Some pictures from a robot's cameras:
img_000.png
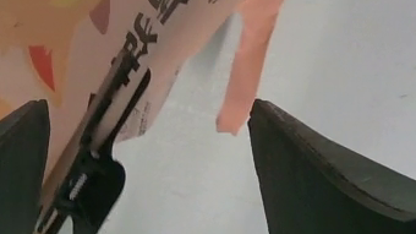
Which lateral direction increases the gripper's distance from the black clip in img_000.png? right
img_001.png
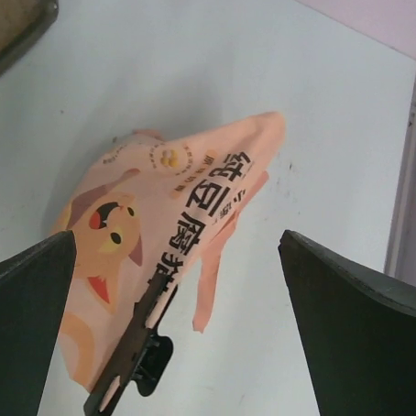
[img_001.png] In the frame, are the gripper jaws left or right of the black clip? right
